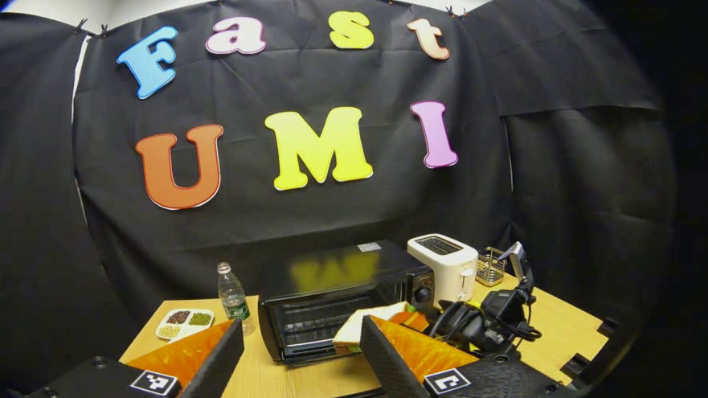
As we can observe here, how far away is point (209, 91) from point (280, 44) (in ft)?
1.06

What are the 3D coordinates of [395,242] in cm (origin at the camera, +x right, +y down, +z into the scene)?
(15.0, 16.9, 88.1)

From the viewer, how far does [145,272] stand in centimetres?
62.2

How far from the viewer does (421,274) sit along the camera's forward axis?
0.43 m

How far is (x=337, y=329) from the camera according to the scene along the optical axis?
0.47 metres

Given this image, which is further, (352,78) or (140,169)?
(352,78)

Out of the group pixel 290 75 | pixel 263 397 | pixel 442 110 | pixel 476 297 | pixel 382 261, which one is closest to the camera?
pixel 263 397

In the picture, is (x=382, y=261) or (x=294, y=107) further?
(x=294, y=107)

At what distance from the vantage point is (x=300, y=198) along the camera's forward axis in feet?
2.61

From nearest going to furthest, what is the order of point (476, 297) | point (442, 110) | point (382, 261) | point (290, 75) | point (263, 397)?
point (263, 397)
point (382, 261)
point (476, 297)
point (290, 75)
point (442, 110)

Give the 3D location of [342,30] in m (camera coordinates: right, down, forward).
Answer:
(-0.002, -0.760, 0.819)

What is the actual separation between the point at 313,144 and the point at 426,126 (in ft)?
1.41

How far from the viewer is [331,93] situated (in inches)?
32.55

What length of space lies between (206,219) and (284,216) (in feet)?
0.82

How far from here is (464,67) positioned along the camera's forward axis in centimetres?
92.8

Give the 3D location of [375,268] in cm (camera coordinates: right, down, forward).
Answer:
(4.4, 14.7, 46.4)

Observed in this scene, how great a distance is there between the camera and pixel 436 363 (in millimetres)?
85

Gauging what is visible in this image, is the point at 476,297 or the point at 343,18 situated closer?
the point at 476,297

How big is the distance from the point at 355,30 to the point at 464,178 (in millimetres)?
801

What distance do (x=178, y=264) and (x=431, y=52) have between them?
1.36 meters

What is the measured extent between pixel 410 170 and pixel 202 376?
0.89 metres

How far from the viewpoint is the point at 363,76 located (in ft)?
2.84

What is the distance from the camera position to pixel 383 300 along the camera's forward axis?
52.7cm
